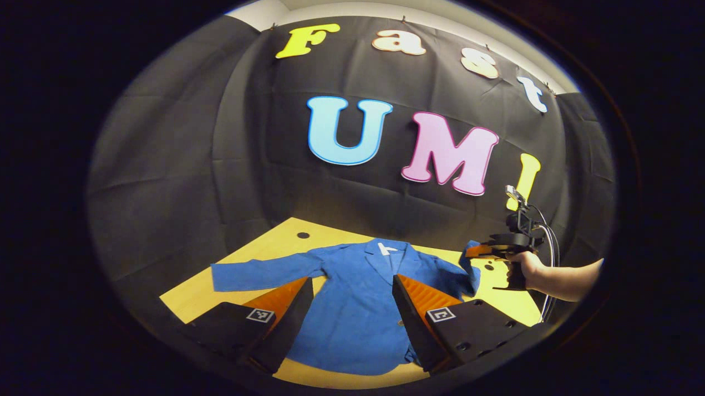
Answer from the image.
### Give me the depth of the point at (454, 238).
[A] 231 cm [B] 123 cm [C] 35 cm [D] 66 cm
D

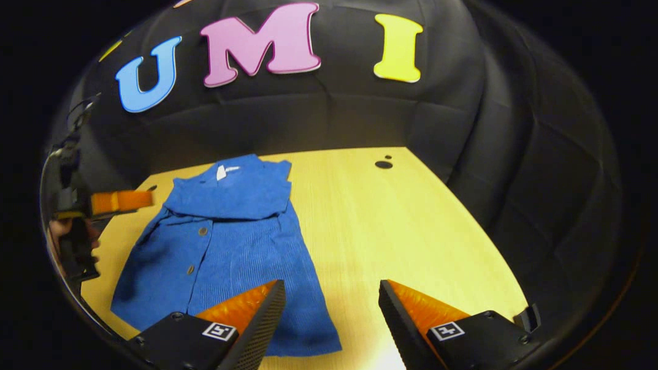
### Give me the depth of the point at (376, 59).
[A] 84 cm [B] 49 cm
B

